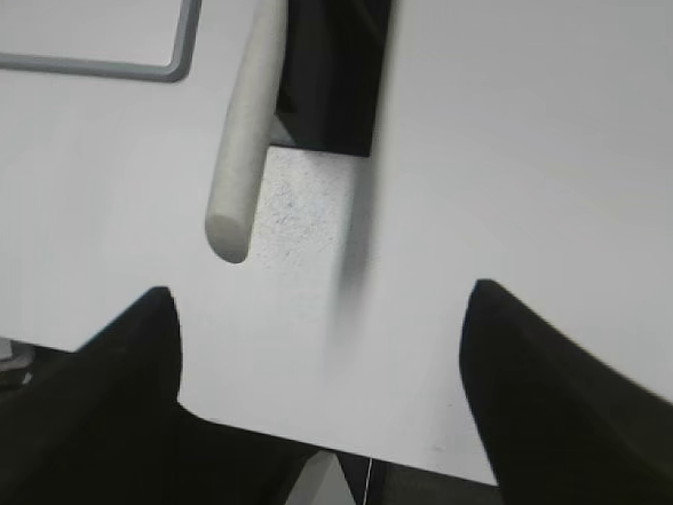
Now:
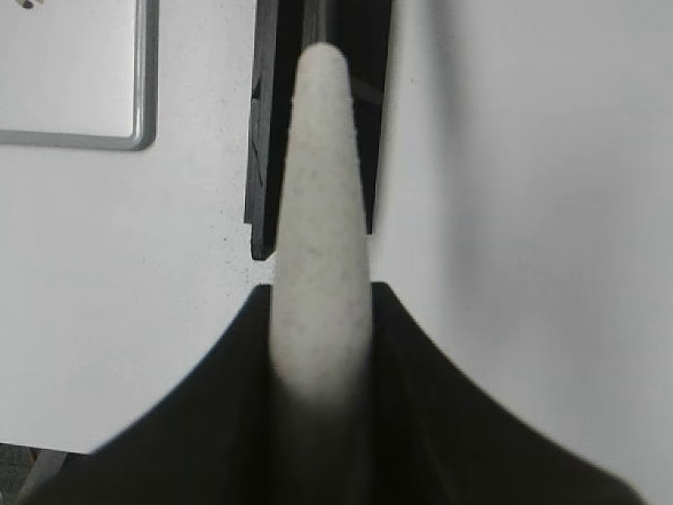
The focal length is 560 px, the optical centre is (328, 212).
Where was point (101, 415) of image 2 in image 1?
[100, 322]
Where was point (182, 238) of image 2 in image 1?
[199, 158]
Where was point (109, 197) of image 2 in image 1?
[142, 121]
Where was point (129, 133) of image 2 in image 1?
[168, 62]
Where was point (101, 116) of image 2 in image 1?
[147, 51]
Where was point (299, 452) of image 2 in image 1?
moved
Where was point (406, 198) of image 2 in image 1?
[402, 129]
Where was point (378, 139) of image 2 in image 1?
[379, 75]
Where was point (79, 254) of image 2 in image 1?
[108, 169]
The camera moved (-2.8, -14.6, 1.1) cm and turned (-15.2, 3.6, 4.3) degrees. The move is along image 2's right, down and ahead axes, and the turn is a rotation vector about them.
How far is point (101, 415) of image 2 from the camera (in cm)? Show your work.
Match in image 1: (100, 322)
Lens distortion: small
Corrected for the turn = (100, 322) rotated by (15.2, -3.6, -4.3) degrees = (66, 191)
Disparity in y = 191 − 415 = -224 px
Pixels from centre = 191 − 212 = -21 px
Depth = (focal length × move down − pixels from centre × move ahead) / disparity = (560 × (-14.6) − (-21) × 1.1) / (-224) = (-8176 − (-23.1)) / (-224) = -8152.9 / (-224) = 36.4 cm
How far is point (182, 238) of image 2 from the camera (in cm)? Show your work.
Match in image 1: (199, 158)
Lens distortion: small
Corrected for the turn = (199, 158) rotated by (15.2, -3.6, -4.3) degrees = (142, 10)
Disparity in y = 10 − 238 = -228 px
Pixels from centre = 10 − 212 = -202 px
Depth = (focal length × move down − pixels from centre × move ahead) / disparity = (560 × (-14.6) − (-202) × 1.1) / (-228) = (-8176 − (-222.2)) / (-228) = -7953.8 / (-228) = 34.9 cm
